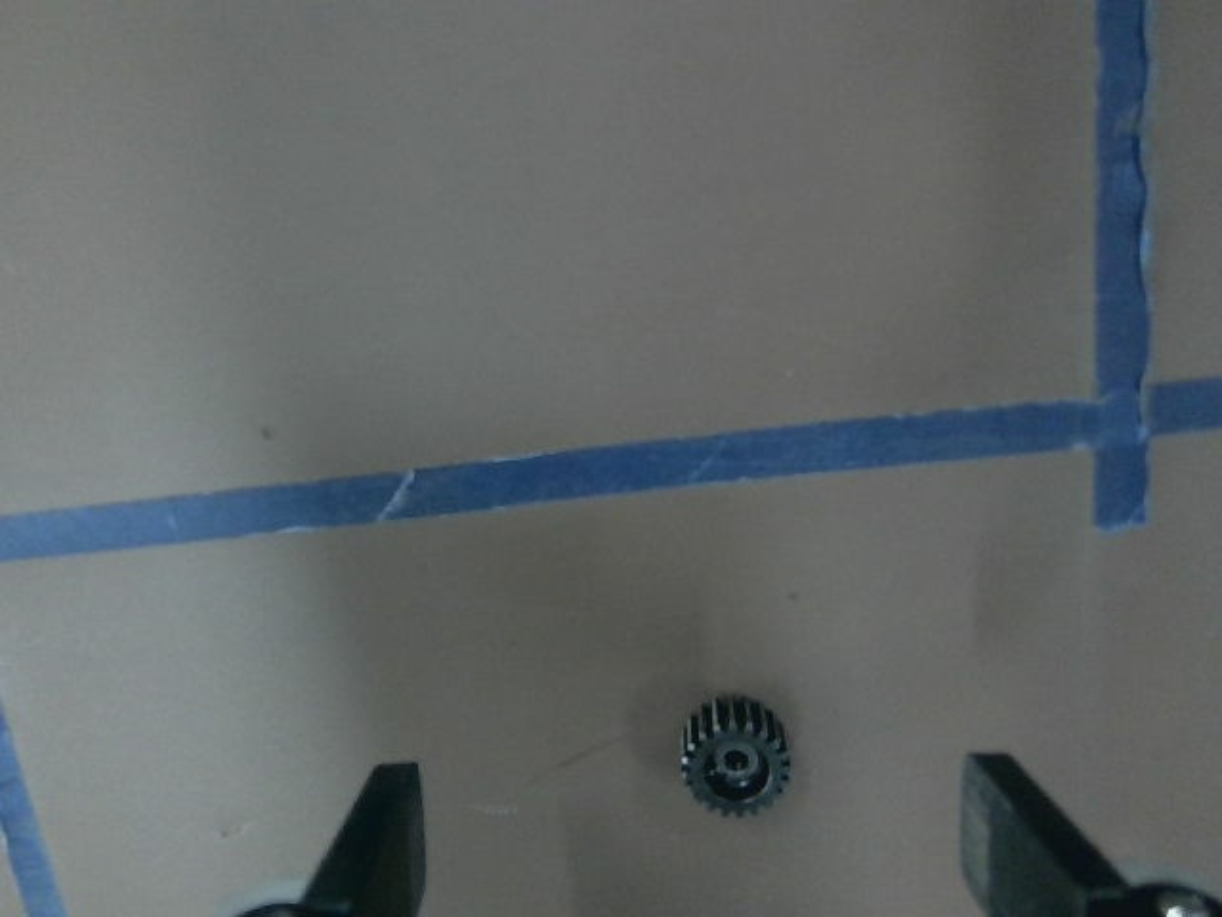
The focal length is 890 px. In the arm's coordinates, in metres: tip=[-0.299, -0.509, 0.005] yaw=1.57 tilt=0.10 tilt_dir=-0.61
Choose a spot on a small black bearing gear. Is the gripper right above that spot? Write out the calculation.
Small black bearing gear: pixel (736, 753)
Going straight down, the gripper lands at: (683, 713)
Offset right in the picture ≈ 0.011 m
Offset up in the picture ≈ -0.008 m
Picture right, in the arm's axes = (cos(yaw), sin(yaw)) = (cos(1.57), sin(1.57)) = (0.001, 1.000)
Picture up, in the arm's axes = (-sin(yaw), cos(yaw)) = (-1.000, 0.001)
Move = offset right × picture right + offset up × picture up = 0.011 × (0.001, 1.000) + (-0.008) × (-1.000, 0.001) = (0.008, 0.011) m
Goal = tip + move = (-0.299, -0.509) + (0.008, 0.011) = (-0.291, -0.498) m
Length of the move = √(0.008² + 0.011²) = 0.014 m
Lined up (within 0.02 m)? 0.014 < 0.02, so yes
